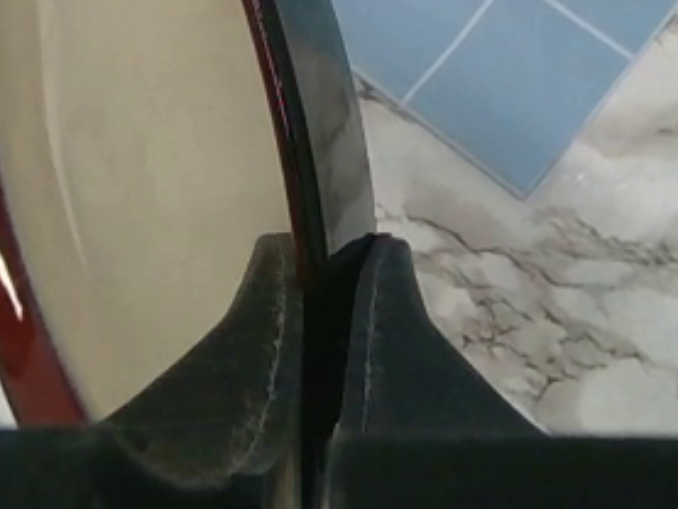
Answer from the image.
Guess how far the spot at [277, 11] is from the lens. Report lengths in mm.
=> ~114 mm
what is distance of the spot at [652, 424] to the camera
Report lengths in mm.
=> ~429 mm
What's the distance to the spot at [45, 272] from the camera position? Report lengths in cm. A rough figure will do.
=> ~27 cm
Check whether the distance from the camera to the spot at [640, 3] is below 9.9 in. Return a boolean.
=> False
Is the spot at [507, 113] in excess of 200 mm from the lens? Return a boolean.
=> True
